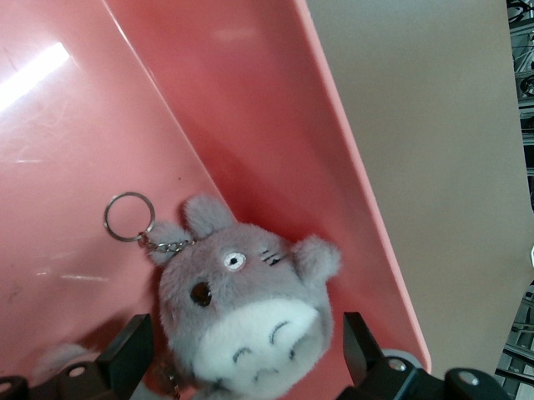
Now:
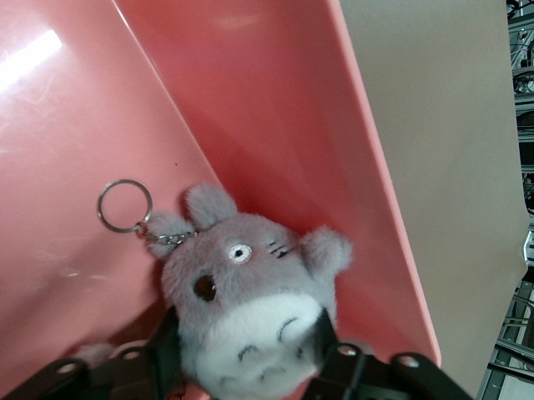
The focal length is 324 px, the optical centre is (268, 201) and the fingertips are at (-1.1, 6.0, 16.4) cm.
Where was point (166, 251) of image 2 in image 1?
[165, 258]
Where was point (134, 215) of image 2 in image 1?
[138, 225]
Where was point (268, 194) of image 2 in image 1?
[263, 205]
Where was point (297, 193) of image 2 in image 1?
[289, 204]
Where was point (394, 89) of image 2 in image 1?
[392, 100]
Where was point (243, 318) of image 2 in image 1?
[237, 322]
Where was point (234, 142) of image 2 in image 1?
[231, 155]
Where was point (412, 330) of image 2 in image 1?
[400, 331]
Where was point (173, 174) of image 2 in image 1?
[173, 186]
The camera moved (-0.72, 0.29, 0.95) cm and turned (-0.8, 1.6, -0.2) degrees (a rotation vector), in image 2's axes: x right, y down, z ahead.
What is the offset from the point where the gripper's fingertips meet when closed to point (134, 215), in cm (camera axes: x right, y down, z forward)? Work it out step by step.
Match in image 1: (138, 225)
Lens distortion: small
Without the rotation = (138, 225) rotated by (0.8, -1.6, 0.2) degrees = (127, 220)
Shift in x = 127 - 134 = -7 px, too small to triangulate
Depth by eye: about 15.1 cm
Right of the camera = (x - centre x) * depth / focal length = (134 - 268) * 15.1 / 324 = -6.2 cm
Down from the camera = (y - centre y) * depth / focal length = (215 - 201) * 15.1 / 324 = 0.7 cm
From the fingertips = (right, down, depth) - fingertips = (-6.2, 0.7, 15.1) - (-1.1, 6.0, 16.4) = (-5.1, -5.3, -1.3) cm
Between the fingers? no
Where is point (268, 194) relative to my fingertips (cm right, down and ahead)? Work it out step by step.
Match in image 1: (263, 205)
Lens distortion: small
Without the rotation = (263, 205) rotated by (0.8, -1.6, 0.2) degrees = (254, 200)
Shift in x = 254 - 268 = -14 px
Pixels from centre = 254 - 268 = -14 px
Depth = (focal length * move right - pixels from centre * move ahead) / shift = (324 * (-0.72) - (-14) * 0.95) / (-14) = (-233.28 - (-13.3)) / (-14) = -219.98 / (-14) = 15.7 cm
Right of the camera = (x - centre x) * depth / focal length = (268 - 268) * 15.7 / 324 = 0.0 cm
Down from the camera = (y - centre y) * depth / focal length = (194 - 201) * 15.7 / 324 = -0.3 cm
From the fingertips = (right, down, depth) - fingertips = (0.0, -0.3, 15.7) - (-1.1, 6.0, 16.4) = (1.1, -6.3, -0.7) cm
Between the fingers? no
